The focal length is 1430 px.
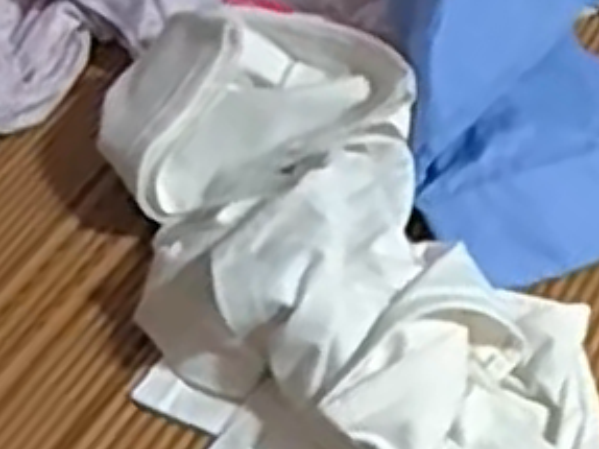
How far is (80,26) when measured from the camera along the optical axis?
31.63 inches

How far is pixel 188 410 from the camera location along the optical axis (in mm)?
606

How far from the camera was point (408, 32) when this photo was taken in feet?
2.431

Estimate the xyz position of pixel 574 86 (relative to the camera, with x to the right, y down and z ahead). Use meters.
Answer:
(0.139, -0.069, 0.722)

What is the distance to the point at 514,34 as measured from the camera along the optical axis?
0.721 m

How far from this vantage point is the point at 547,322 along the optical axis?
1.998 feet

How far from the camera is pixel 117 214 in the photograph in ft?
2.346

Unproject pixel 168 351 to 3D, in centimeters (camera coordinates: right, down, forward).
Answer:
(-5.7, 5.5, 61.8)

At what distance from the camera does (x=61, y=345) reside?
64.7 cm

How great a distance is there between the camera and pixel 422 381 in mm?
566

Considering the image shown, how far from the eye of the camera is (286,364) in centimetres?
58.1

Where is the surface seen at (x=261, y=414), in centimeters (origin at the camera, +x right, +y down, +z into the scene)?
(-1.6, 8.0, 59.9)
